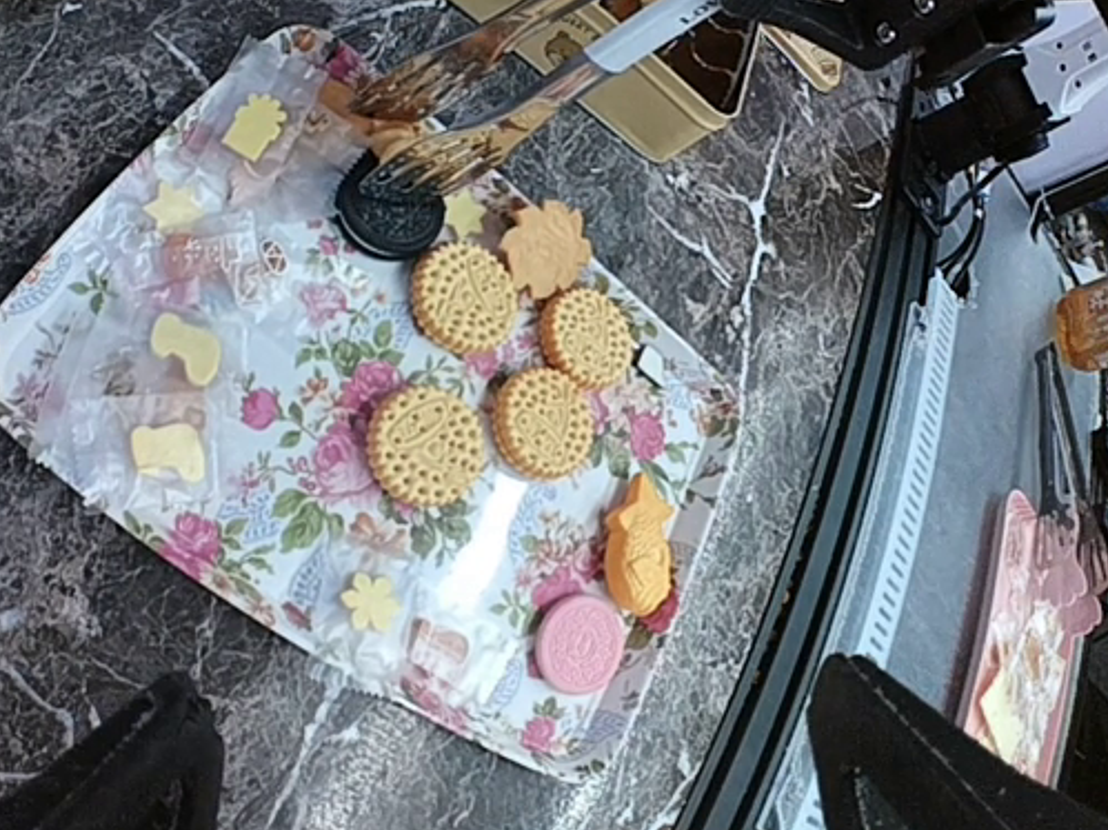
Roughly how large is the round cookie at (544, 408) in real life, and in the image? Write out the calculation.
True size: about 4.6 cm
Opposite edges: (544, 369), (544, 478)
Apparent size = 478 - 369 = 109 px
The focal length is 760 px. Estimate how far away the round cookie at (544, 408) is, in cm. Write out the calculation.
Distance = focal length * true size / apparent size = 760 * 4.6 / 109 = 32.1 cm
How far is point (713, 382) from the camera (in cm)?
38.2
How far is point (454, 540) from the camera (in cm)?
29.3
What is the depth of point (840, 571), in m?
0.413
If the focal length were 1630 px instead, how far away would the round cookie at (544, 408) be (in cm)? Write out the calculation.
Distance = focal length * true size / apparent size = 1630 * 4.6 / 109 = 68.8 cm
